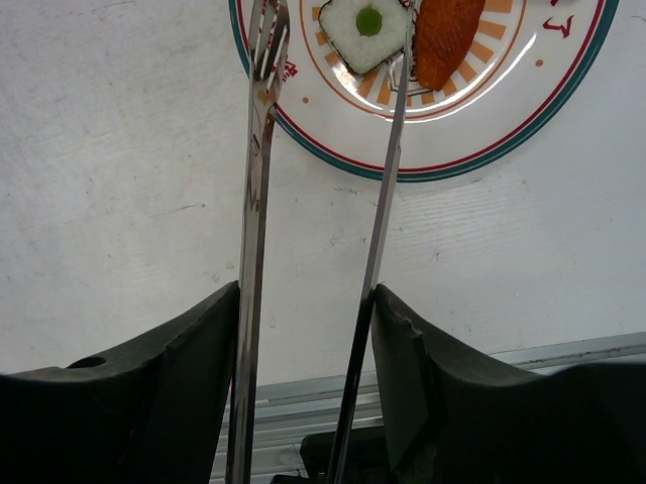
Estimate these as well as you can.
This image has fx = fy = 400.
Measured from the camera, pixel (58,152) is 11.1 inches away.
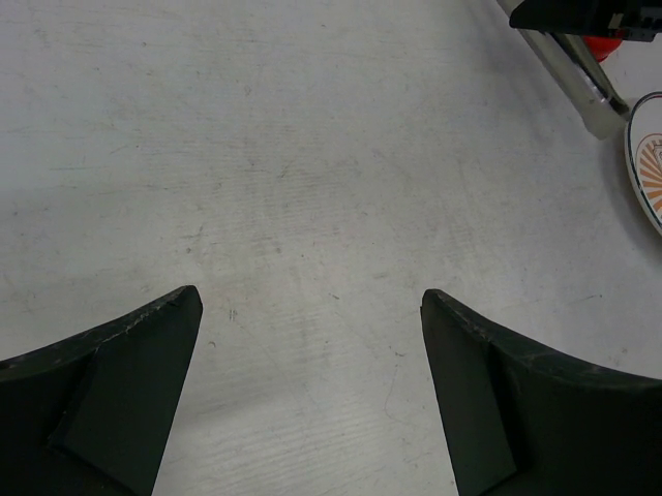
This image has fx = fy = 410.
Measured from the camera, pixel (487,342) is 3.6 inches away.
